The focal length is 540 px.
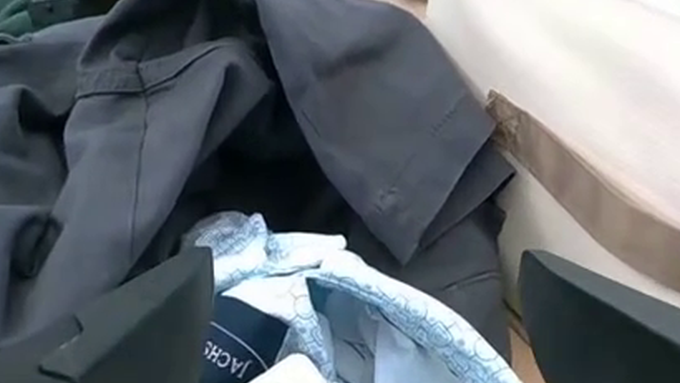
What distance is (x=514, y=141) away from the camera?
0.28 meters

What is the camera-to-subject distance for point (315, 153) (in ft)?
0.78

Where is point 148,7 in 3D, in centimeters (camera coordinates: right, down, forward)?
(-8.5, -8.1, 23.6)

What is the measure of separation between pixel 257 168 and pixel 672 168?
0.18 meters

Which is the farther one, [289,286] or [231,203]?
[231,203]

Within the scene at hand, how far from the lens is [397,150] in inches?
10.25

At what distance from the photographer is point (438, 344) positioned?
16.9 centimetres

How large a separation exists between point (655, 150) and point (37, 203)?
234 mm

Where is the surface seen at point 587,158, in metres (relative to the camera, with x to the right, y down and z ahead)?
(0.107, -0.014, 0.238)

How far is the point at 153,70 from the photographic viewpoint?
0.771 ft

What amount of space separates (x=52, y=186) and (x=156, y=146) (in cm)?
4.4

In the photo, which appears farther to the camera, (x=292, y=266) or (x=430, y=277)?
(x=430, y=277)

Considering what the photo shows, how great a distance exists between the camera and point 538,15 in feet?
0.80

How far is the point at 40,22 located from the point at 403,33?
24.4 cm

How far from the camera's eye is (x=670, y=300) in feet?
0.69

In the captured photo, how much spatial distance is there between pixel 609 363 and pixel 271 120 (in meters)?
0.19

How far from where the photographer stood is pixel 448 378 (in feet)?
0.57

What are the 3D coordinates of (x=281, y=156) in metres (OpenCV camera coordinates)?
(-0.029, -0.017, 0.262)

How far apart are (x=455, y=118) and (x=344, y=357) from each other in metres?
0.14

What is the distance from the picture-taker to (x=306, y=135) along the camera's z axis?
237 millimetres
